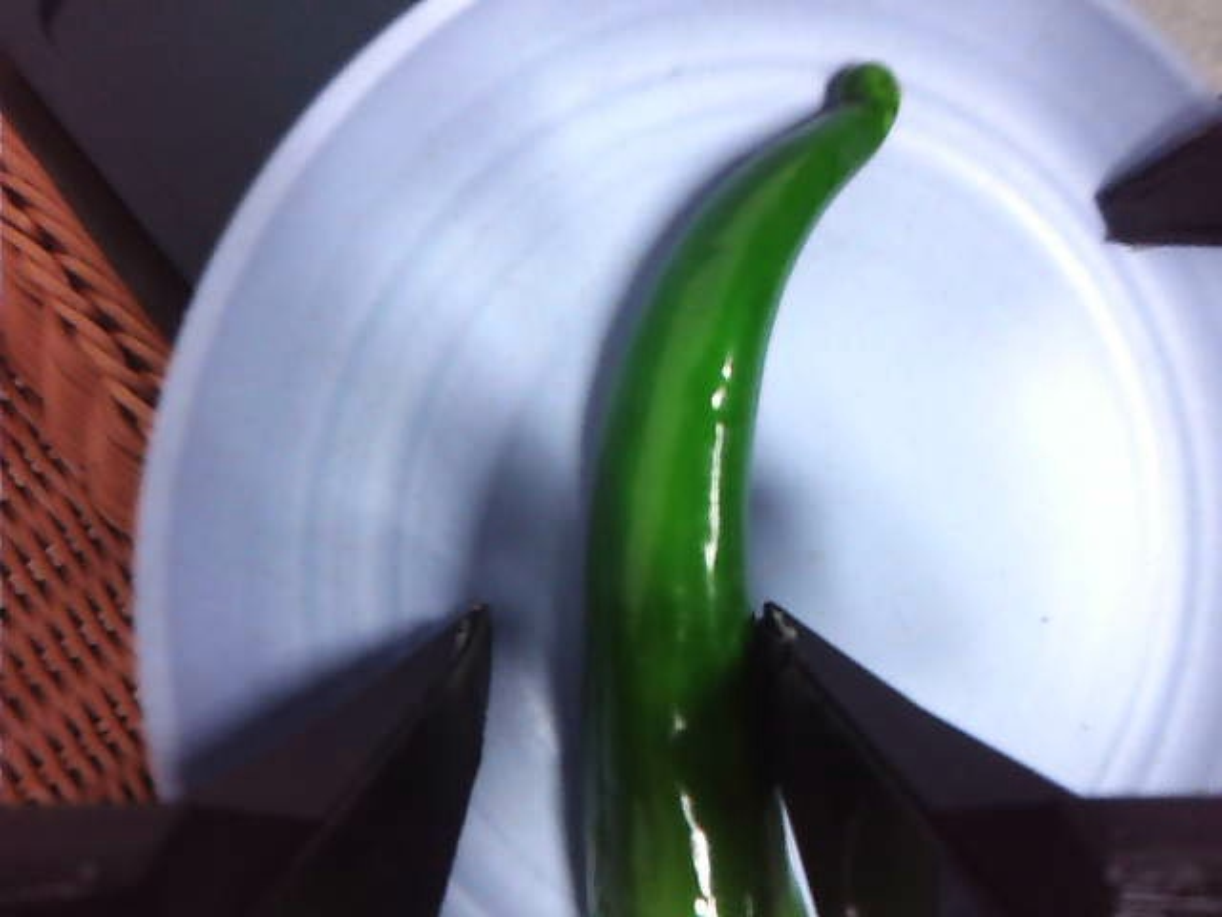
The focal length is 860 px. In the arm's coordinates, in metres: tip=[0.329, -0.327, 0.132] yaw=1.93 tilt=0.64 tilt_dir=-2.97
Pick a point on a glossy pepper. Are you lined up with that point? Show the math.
Glossy pepper: pixel (684, 839)
Where the gripper would land if lowered straight down: (624, 635)
Gap right in the picture ≈ 0.006 m
Gap up in the picture ≈ -0.028 m
Picture right, in the arm's axes = (cos(yaw), sin(yaw)) = (cos(1.93), sin(1.93)) = (-0.352, 0.936)
Picture up, in the arm's axes = (-sin(yaw), cos(yaw)) = (-0.936, -0.352)
Move = gap right · picture right + gap up · picture up = 0.006 · (-0.352, 0.936) + (-0.028) · (-0.936, -0.352) = (0.024, 0.015) m
New position = tip + move = (0.329, -0.327) + (0.024, 0.015) = (0.353, -0.312) m
Length of the move = √(0.024² + 0.015²) = 0.028 m
Lined up (within 0.02 m)? 0.028 ≥ 0.02, so no
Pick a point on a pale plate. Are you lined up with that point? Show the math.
Pale plate: pixel (990, 463)
Where the gripper would land if lowered straight down: (624, 635)
Gap right in the picture ≈ 0.080 m
Gap up in the picture ≈ 0.037 m
Picture right, in the arm's axes = (cos(yaw), sin(yaw)) = (cos(1.93), sin(1.93)) = (-0.352, 0.936)
Picture up, in the arm's axes = (-sin(yaw), cos(yaw)) = (-0.936, -0.352)
Move = gap right · picture right + gap up · picture up = 0.080 · (-0.352, 0.936) + 0.037 · (-0.936, -0.352) = (-0.063, 0.062) m
New position = tip + move = (0.329, -0.327) + (-0.063, 0.062) = (0.266, -0.265) m
Length of the move = √((-0.063)² + 0.062²) = 0.088 m
Lined up (within 0.02 m)? 0.088 ≥ 0.02, so no
